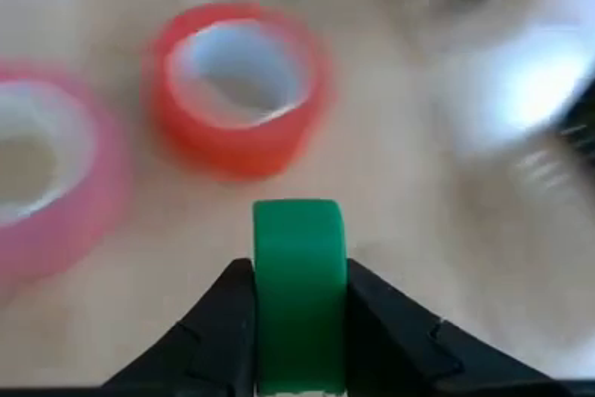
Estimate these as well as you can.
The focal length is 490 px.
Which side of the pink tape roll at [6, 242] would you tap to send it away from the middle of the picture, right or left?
right

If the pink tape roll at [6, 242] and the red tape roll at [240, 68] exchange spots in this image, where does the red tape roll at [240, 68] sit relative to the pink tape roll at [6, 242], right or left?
left

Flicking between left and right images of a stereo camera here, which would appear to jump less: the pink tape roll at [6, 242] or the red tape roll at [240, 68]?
the red tape roll

